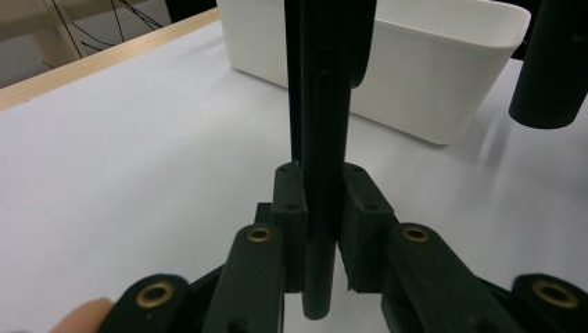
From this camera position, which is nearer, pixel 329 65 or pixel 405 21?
pixel 329 65

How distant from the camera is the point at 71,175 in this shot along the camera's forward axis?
0.24 meters

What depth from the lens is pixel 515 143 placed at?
283 mm

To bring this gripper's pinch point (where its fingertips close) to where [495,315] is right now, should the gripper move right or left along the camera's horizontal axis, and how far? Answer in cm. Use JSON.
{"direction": "right", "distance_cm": 2.2}

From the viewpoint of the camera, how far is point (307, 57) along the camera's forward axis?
69 mm

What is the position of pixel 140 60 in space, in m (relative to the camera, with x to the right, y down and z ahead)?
(-0.192, -0.133, 0.373)

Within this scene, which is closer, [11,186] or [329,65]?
[329,65]

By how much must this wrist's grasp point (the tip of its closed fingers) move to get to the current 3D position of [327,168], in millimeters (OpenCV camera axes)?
(0, -7, -31)

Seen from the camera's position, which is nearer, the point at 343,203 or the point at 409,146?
the point at 343,203

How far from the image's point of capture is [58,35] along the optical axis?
4.548 ft

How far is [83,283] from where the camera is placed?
178mm

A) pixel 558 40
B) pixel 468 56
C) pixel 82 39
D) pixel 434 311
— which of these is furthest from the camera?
pixel 82 39

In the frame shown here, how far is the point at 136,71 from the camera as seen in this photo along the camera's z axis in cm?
35.4

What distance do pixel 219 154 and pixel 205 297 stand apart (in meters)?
0.20

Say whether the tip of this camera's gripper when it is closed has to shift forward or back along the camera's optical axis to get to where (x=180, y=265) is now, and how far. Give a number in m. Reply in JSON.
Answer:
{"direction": "forward", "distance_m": 0.075}

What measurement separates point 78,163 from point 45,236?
70 mm

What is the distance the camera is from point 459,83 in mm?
225

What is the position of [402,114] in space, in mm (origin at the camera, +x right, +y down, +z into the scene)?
(97, -47, 268)

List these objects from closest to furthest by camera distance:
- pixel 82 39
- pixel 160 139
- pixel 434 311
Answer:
pixel 434 311
pixel 160 139
pixel 82 39

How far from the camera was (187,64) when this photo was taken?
0.37 m

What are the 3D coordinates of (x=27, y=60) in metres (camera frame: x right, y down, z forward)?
(-1.433, -0.571, 1.603)

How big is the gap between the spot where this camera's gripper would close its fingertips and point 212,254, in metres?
0.11

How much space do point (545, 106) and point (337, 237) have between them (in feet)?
0.59

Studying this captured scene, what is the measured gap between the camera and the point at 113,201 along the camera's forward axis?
0.726 feet

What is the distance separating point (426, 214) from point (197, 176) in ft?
0.59

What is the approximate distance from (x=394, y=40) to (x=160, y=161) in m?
0.21

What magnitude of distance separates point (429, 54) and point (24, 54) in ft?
7.14
